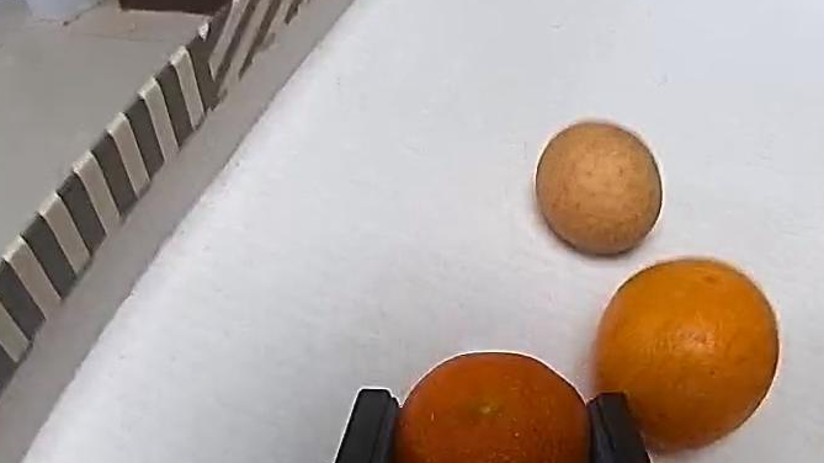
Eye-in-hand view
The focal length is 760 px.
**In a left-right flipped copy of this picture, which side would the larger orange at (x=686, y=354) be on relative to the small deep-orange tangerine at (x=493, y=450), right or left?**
left

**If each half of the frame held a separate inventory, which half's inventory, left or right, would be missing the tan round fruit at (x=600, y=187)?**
left

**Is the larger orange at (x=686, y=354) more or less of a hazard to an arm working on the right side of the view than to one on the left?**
more

